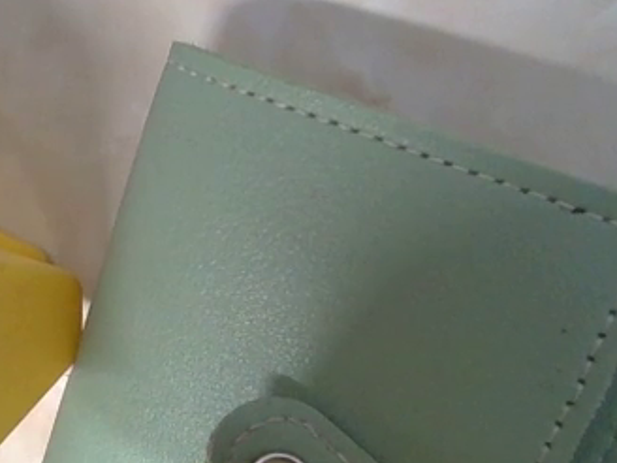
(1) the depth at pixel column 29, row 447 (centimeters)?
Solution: Approximately 14.8 centimeters
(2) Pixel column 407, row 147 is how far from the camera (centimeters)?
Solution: Approximately 9.4 centimeters
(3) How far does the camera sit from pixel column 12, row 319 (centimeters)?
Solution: Approximately 10.3 centimeters
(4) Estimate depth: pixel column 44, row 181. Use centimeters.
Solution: Approximately 13.7 centimeters
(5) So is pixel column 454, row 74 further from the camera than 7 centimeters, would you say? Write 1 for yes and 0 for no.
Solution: 1
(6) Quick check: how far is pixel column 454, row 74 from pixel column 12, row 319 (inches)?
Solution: Approximately 2.9 inches
